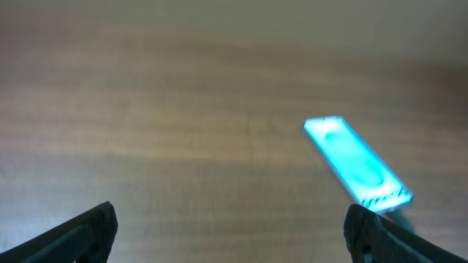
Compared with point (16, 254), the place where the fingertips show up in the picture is higher.
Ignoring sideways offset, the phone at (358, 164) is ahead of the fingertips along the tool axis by 7 inches.
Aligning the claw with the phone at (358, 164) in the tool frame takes 6 inches right and 4 inches down.
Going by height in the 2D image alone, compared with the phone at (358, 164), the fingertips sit lower.
